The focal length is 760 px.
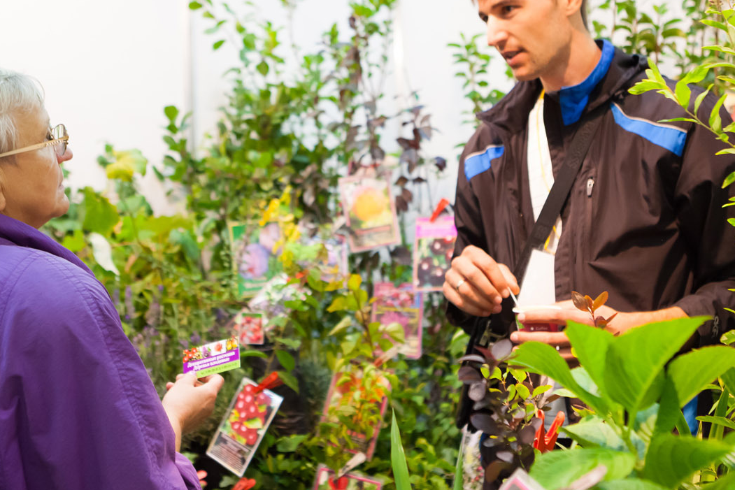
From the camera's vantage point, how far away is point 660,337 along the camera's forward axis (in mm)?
487

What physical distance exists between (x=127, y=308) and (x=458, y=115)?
148 cm

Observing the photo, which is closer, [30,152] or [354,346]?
[30,152]

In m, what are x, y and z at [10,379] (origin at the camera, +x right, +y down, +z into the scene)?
(-0.46, 0.17, 0.97)

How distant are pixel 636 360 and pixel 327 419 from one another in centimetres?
160

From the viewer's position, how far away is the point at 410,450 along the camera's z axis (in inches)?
89.4

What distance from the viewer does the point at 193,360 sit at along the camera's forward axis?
126cm

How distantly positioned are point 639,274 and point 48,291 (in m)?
1.13

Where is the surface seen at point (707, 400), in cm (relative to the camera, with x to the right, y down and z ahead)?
(69, 32, 156)

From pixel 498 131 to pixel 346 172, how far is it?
1.08m

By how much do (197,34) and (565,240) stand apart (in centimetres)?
183

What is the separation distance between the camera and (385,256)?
3.00 meters

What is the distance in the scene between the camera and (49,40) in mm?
2612

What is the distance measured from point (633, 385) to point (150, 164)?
2.52m

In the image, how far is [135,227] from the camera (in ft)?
7.69

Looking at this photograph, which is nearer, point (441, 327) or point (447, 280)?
point (447, 280)

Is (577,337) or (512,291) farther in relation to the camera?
(512,291)

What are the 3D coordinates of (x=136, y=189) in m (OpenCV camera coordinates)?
(-0.83, -0.20, 2.71)

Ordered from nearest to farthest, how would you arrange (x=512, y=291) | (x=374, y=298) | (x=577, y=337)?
(x=577, y=337) < (x=512, y=291) < (x=374, y=298)

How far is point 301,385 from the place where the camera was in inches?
85.1

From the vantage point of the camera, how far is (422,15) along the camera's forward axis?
3.10 metres

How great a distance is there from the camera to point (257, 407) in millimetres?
1849

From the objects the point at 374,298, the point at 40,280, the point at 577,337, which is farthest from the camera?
the point at 374,298
